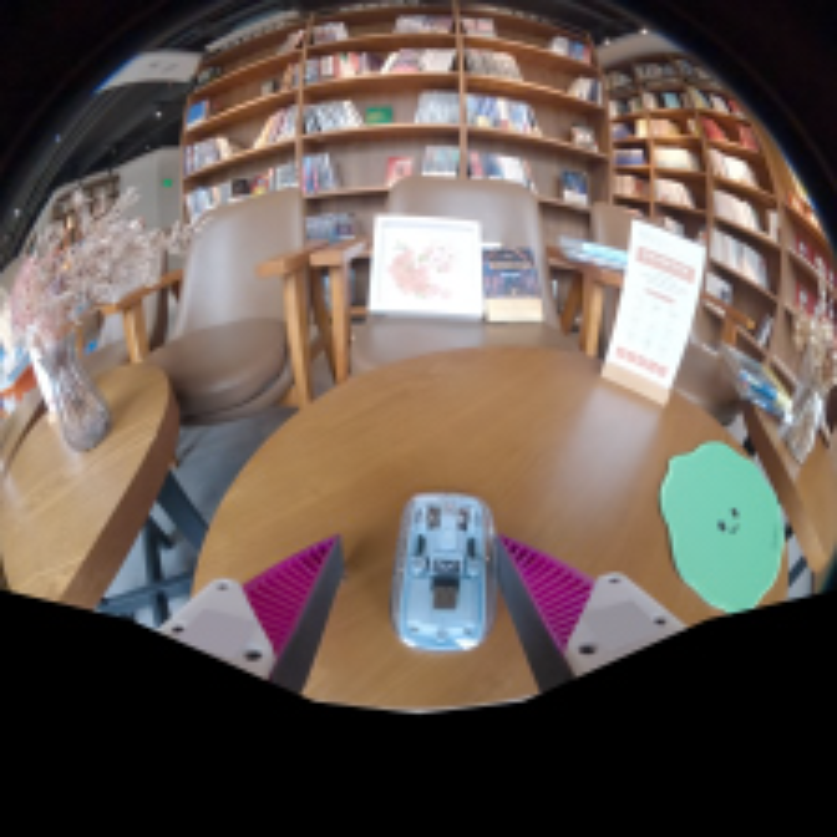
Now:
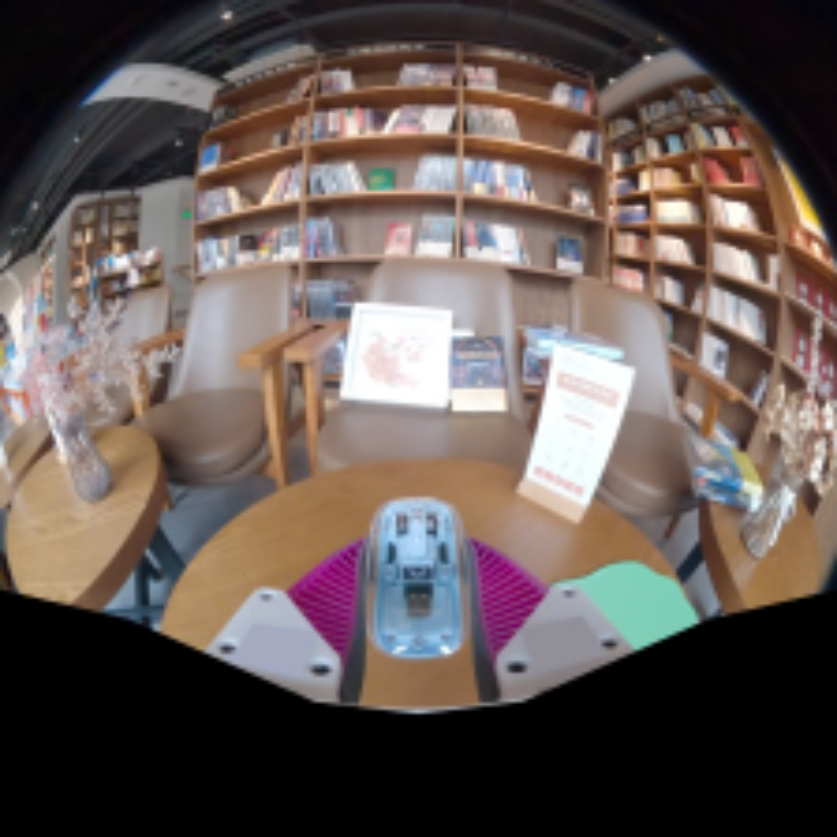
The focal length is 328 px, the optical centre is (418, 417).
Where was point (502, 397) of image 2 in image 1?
[538, 307]
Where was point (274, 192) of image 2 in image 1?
[266, 135]
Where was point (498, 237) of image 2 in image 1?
[504, 167]
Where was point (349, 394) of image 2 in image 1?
[377, 306]
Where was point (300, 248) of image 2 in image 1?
[298, 185]
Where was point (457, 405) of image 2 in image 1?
[493, 315]
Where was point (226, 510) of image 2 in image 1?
[238, 456]
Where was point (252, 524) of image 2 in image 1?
[310, 424]
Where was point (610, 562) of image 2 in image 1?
[702, 442]
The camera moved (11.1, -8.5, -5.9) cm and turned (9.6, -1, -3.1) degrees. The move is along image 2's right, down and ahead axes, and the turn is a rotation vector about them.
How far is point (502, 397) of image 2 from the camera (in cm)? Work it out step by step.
In image 1: (538, 307)
Lens distortion: too large to triangulate
Depth by eye ~ 88.2 cm
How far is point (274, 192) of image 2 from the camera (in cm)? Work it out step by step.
In image 1: (266, 135)
Lens distortion: too large to triangulate
Depth by eye ~ 146.1 cm
